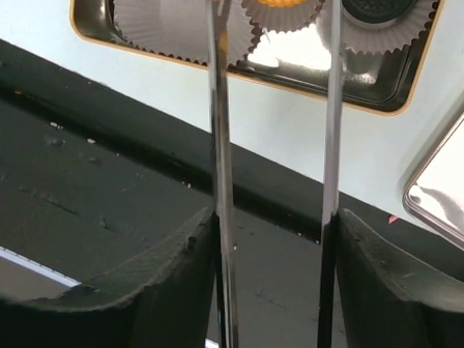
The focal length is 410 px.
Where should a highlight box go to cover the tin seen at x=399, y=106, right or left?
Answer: Right.
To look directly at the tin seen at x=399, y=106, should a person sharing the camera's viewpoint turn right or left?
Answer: Right.
